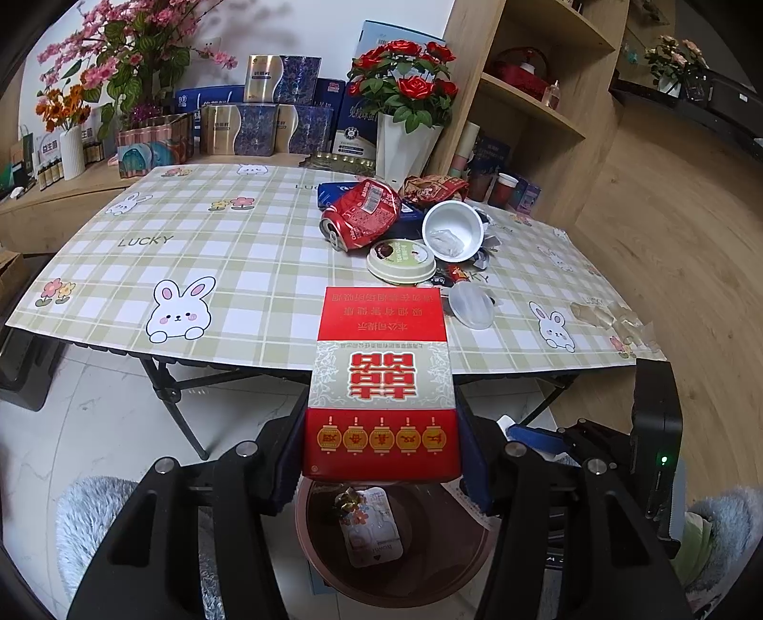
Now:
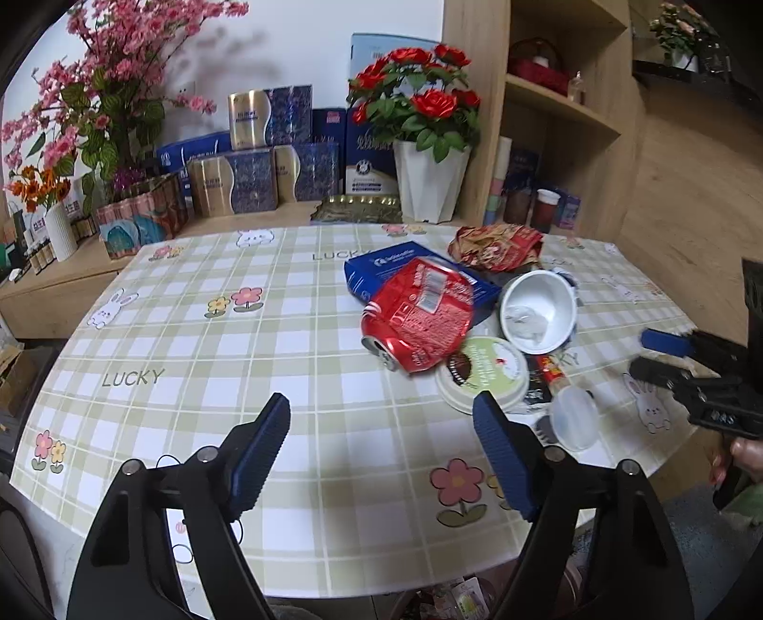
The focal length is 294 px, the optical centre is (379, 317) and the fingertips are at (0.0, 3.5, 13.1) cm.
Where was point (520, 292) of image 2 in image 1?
[443, 218]
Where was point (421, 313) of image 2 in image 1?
[363, 213]
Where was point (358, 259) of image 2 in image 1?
[329, 184]
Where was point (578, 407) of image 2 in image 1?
[474, 298]
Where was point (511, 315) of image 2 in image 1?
[433, 233]
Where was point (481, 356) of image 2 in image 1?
[401, 248]
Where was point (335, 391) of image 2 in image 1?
[295, 254]
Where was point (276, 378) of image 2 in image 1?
[256, 244]
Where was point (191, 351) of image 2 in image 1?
[196, 227]
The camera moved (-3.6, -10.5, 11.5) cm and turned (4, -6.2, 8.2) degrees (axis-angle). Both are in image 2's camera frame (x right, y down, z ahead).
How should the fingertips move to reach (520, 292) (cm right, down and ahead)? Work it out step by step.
Match in image 1: (443, 218)
Lens distortion: too large to triangulate
Depth ≈ 28.6 cm
Right of the camera ≈ 15.0 cm
Down from the camera ≈ -2.7 cm
Offset = (right, down, depth) - fingertips = (15.0, -2.7, 28.6) - (0.0, 3.5, 13.1) = (15.0, -6.2, 15.5) cm
Between the fingers? no
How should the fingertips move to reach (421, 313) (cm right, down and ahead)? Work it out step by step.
Match in image 1: (363, 213)
Lens distortion: too large to triangulate
Depth ≈ 26.1 cm
Right of the camera = (x - centre x) · depth / focal length = (421 - 379) · 26.1 / 294 = 3.7 cm
Down from the camera = (y - centre y) · depth / focal length = (313 - 317) · 26.1 / 294 = -0.4 cm
Offset = (right, down, depth) - fingertips = (3.7, -0.4, 26.1) - (0.0, 3.5, 13.1) = (3.7, -3.9, 13.0) cm
Between the fingers? no
